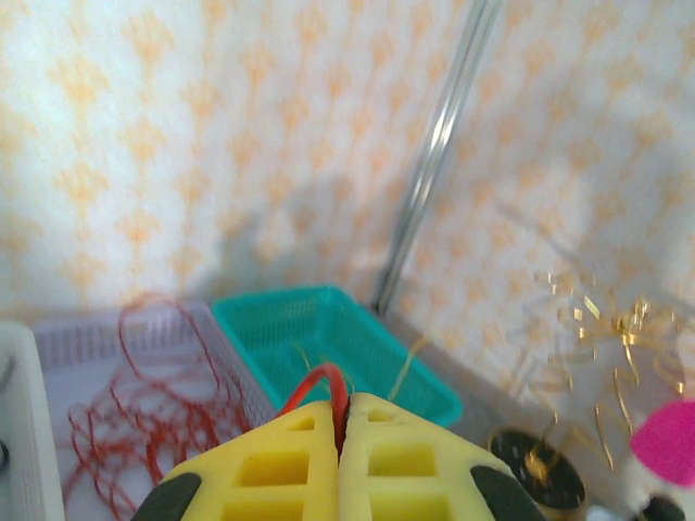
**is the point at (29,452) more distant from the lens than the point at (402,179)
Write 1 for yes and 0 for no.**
0

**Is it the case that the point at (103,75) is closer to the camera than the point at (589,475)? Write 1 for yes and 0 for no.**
1

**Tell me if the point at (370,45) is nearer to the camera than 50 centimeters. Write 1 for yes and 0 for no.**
0

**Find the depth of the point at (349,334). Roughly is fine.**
around 78 centimeters

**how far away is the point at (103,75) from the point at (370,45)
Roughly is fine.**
around 40 centimeters

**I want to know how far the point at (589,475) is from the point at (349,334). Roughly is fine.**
around 46 centimeters

